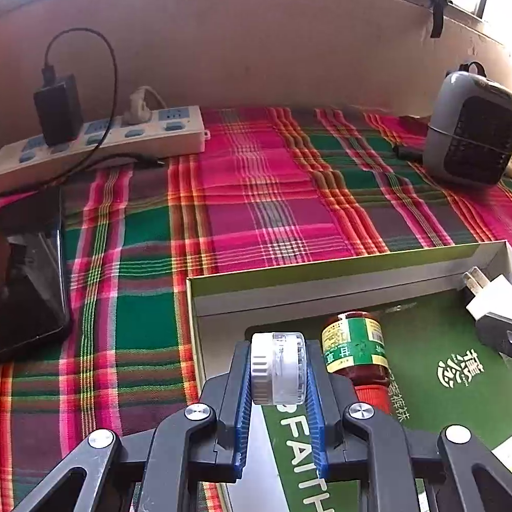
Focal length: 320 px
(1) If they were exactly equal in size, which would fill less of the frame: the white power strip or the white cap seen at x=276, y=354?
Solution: the white power strip
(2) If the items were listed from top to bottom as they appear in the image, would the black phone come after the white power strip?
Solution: yes
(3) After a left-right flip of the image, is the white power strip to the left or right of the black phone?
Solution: left
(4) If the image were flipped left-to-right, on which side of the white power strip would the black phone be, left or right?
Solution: right
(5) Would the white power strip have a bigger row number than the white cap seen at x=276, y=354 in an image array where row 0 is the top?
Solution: no
